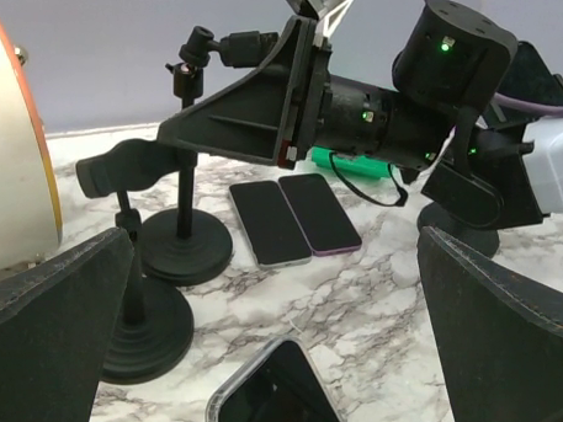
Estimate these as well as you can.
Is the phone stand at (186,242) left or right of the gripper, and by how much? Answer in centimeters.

Left by 11.5 centimetres.

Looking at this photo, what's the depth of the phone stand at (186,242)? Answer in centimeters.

About 54.0 centimetres.

